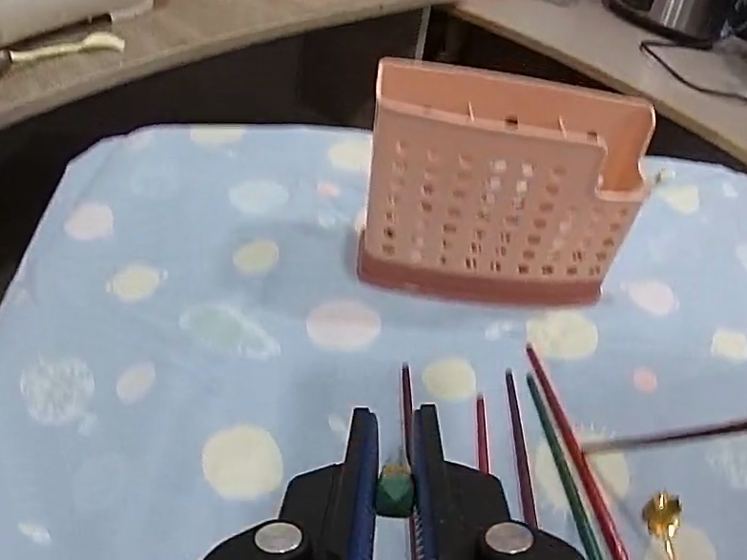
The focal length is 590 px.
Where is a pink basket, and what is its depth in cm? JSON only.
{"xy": [507, 192], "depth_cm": 35.4}
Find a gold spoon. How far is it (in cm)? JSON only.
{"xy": [660, 515], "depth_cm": 30.1}
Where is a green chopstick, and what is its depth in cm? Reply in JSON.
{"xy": [560, 459], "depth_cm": 33.1}
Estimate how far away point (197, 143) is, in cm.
50.8
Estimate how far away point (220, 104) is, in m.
1.115
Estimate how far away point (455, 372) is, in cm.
37.4
